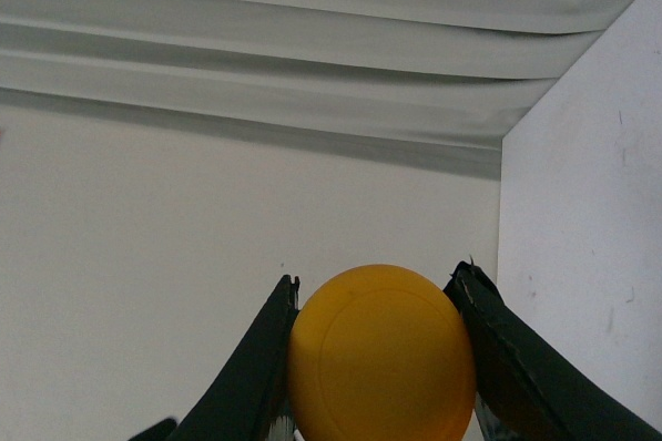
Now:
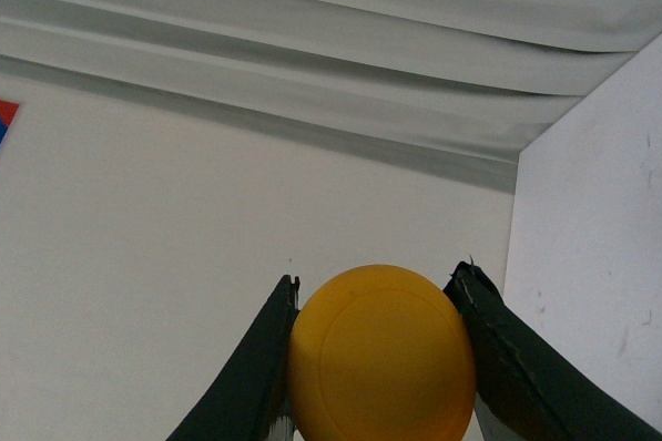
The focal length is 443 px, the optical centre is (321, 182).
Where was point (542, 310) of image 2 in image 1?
[534, 294]
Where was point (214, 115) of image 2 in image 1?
[196, 126]
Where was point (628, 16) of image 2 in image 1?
out of view
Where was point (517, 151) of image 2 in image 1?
[499, 137]
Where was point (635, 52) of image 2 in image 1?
[603, 30]
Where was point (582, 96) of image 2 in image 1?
[556, 78]
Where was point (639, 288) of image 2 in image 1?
[621, 266]
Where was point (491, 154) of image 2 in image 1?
[475, 143]
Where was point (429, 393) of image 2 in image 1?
on the gripper
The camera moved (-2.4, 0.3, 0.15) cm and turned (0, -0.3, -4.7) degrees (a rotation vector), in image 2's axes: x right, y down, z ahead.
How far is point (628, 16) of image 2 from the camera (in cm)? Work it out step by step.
In image 1: out of view, so can't triangulate
Depth ≈ 52.3 cm
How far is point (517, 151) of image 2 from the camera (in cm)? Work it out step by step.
In image 1: (499, 137)
Lens distortion: small
Without the rotation = (499, 137) rotated by (0, 0.3, 4.7) degrees = (505, 152)
Parallax in x = 505 - 517 = -12 px
Pixels from centre = 505 - 321 = 184 px
Depth = (focal length × move right - pixels from centre × move ahead) / parallax = (443 × (-2.4) - 184 × 0.15) / (-12) = (-1063.2 - 27.6) / (-12) = -1090.8 / (-12) = 90.9 cm
